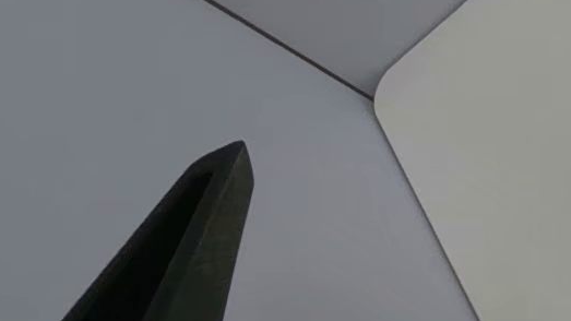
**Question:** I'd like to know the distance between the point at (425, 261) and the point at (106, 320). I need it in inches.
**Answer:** 14.1

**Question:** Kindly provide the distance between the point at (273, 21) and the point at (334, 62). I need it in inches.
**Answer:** 2.5

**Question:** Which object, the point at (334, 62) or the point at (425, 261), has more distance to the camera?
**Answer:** point at (334, 62)

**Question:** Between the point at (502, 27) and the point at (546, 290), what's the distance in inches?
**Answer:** 7.4

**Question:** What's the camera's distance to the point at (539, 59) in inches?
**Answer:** 17.7

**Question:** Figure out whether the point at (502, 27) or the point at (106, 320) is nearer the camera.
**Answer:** point at (106, 320)

